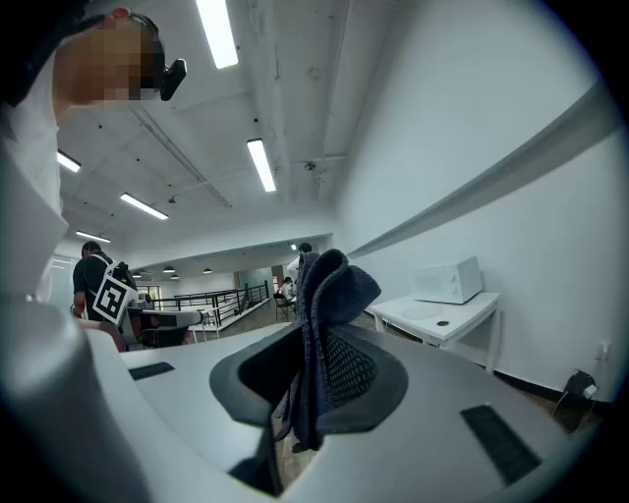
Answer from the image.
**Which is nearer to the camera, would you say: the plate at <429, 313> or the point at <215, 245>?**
plate at <429, 313>

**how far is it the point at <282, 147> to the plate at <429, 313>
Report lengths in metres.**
2.83

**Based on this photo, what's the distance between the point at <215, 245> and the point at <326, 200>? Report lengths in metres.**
3.28

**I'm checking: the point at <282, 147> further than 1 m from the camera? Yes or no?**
Yes.

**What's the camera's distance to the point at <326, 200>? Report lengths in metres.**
4.07

